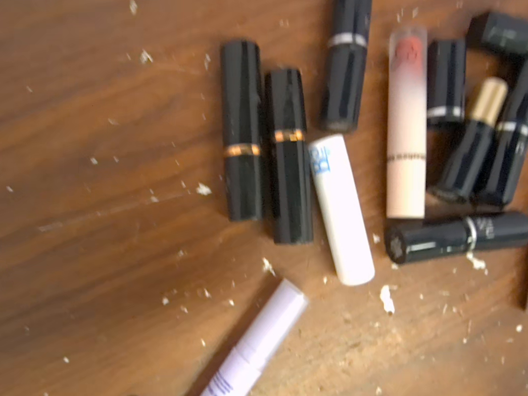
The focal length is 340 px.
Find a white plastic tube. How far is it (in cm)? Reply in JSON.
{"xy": [244, 364], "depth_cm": 16.3}
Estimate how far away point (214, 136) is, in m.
0.178
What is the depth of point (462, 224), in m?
0.180
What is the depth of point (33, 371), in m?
0.162
